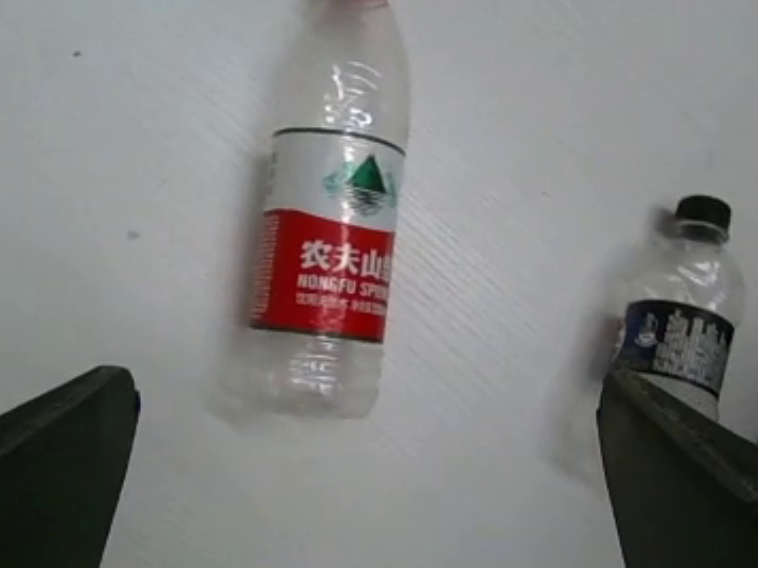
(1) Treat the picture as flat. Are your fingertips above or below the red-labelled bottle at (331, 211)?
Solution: Below.
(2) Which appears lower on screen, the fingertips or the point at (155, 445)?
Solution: The point at (155, 445).
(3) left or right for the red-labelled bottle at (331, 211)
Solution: Left.
